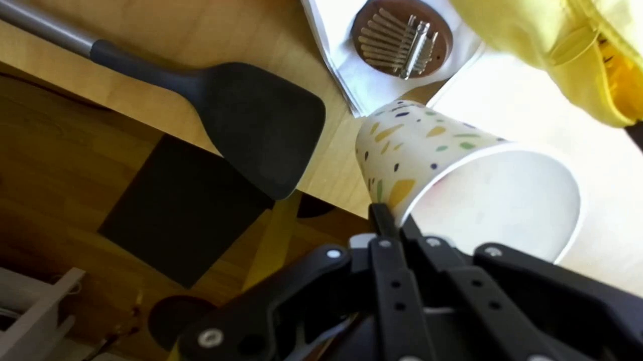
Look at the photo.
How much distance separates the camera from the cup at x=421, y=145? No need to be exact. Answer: 16 centimeters.
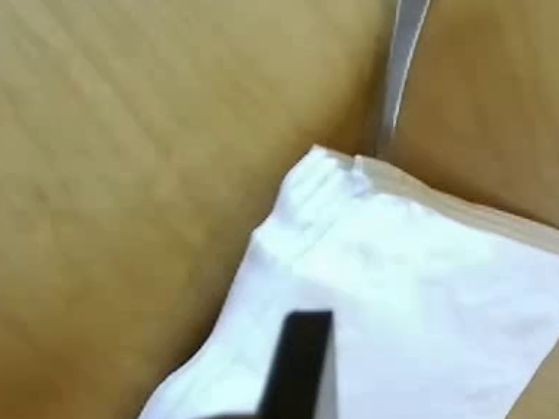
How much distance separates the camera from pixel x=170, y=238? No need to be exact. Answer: 40 centimeters.
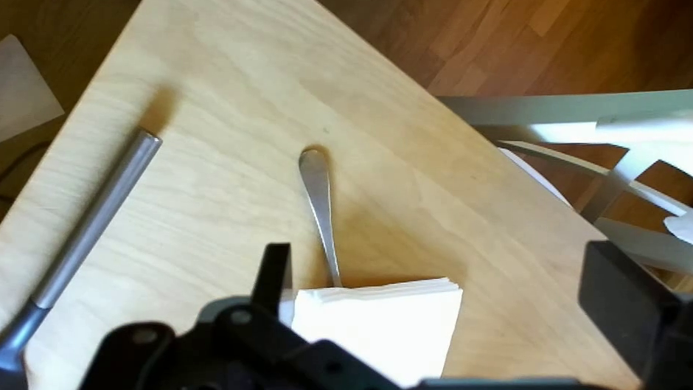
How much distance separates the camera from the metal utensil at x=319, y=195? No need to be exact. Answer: 47 centimeters.
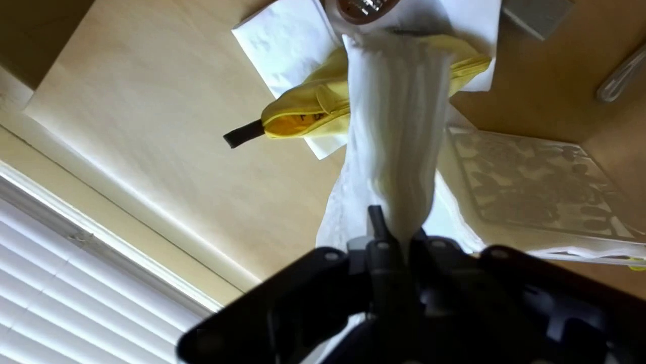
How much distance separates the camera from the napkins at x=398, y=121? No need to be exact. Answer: 16 centimeters.
